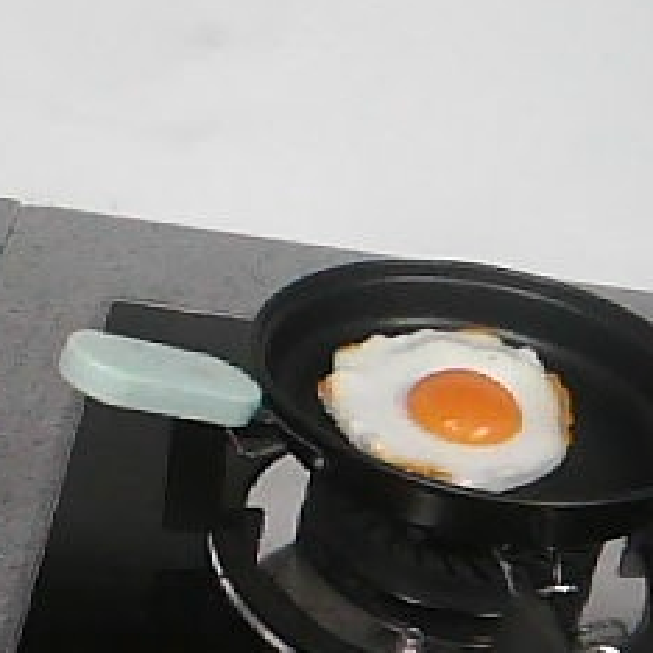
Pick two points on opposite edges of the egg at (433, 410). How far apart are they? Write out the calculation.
True span ~ 8.8 cm
Opposite edges: (327, 410), (570, 410)
Span in pixels = 570 - 327 = 243 px
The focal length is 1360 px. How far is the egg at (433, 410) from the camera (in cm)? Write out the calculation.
Depth = focal length * true span / span in pixels = 1360 * 8.8 / 243 = 49.3 cm
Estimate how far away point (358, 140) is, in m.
0.711
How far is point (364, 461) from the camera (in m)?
0.419
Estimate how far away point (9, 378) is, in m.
0.592
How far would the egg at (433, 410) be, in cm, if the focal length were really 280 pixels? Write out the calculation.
Depth = focal length * true span / span in pixels = 280 * 8.8 / 243 = 10.1 cm
